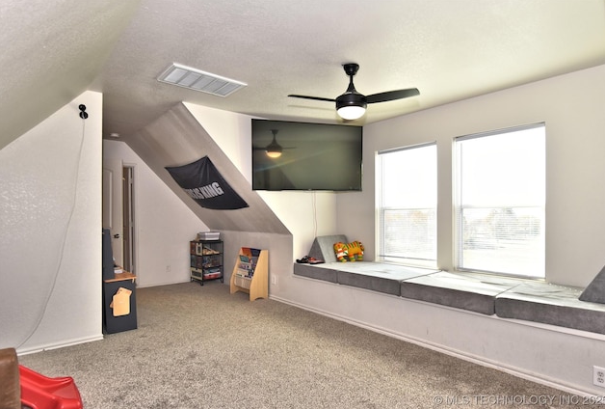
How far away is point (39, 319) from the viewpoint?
11.1 ft

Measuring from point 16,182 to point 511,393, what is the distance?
448 cm

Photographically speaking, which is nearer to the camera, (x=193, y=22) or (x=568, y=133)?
(x=193, y=22)

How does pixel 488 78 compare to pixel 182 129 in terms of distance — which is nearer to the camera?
pixel 488 78

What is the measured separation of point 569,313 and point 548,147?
1.62m

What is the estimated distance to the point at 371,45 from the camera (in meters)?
2.66

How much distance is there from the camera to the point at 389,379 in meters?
2.76

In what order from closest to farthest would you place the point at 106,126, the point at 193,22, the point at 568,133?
1. the point at 193,22
2. the point at 568,133
3. the point at 106,126

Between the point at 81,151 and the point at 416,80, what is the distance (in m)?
3.40

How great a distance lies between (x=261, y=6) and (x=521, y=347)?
3.09m

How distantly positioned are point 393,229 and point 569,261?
203 cm

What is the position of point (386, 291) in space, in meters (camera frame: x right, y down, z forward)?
(0.88, 0.91, 3.75)

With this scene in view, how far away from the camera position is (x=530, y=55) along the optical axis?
2.85 metres

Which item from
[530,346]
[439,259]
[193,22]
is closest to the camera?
[193,22]

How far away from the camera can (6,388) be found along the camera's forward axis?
157 cm

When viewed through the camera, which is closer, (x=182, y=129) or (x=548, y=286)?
(x=548, y=286)

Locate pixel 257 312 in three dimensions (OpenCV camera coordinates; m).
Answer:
(-0.57, 1.37, 4.57)

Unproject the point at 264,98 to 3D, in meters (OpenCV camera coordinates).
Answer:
(-0.42, -1.16, 3.93)

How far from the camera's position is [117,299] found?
3.82 meters

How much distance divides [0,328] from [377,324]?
3.60 meters

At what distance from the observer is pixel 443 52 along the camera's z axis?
2.79 metres

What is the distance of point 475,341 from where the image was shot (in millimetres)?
3074

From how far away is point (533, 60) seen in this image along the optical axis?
2.95m
